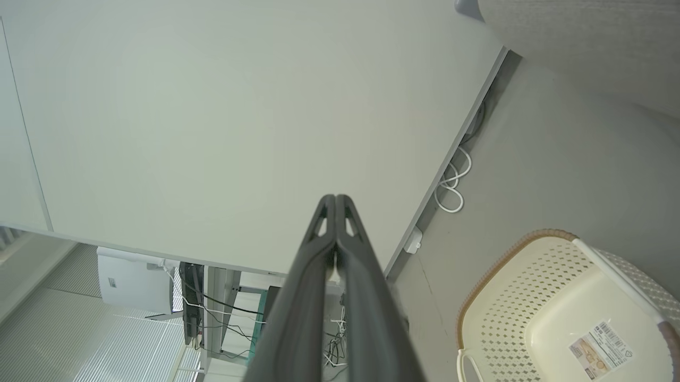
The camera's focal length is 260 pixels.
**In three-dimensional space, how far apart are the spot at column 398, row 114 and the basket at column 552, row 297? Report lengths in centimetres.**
Around 53.3 cm, point to point.

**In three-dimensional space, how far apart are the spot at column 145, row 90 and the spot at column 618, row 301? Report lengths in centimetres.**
Around 104.2 cm, point to point.

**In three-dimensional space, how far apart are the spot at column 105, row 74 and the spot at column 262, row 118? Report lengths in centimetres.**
Around 38.4 cm, point to point.

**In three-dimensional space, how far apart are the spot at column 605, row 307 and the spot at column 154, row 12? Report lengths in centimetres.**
Around 102.9 cm, point to point.

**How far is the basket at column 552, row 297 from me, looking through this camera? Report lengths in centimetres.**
Estimated at 45.8 cm.

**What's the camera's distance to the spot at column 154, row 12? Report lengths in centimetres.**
It's roughly 55.3 cm from the lens.

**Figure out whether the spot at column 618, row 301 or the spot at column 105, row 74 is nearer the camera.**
That's the spot at column 618, row 301.

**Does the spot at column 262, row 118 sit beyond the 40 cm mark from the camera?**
Yes

